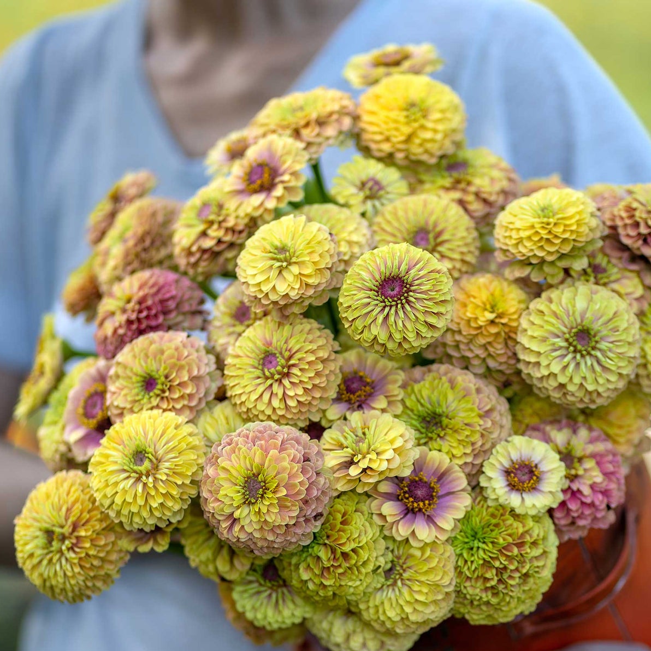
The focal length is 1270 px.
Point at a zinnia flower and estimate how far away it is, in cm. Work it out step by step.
Pixel: (265, 489)
Edges: (260, 422), (271, 555)
Size in pixels = √((271 − 260)² + (555 − 422)²) = 133 px
Real size ≈ 6.3 cm
Depth = focal length × real size / size in pixels = 1270 × 6.3 / 133 = 60.2 cm
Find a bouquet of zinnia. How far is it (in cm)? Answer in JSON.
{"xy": [361, 371], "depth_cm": 64.0}
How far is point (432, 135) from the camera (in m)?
0.692
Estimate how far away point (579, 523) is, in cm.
64.4
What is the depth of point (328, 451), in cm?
61.4
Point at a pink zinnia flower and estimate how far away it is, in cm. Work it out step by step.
Pixel: (583, 477)
Edges: (570, 421), (596, 527)
Size in pixels = √((596 − 570)² + (527 − 421)²) = 109 px
Real size ≈ 5.6 cm
Depth = focal length × real size / size in pixels = 1270 × 5.6 / 109 = 65.2 cm
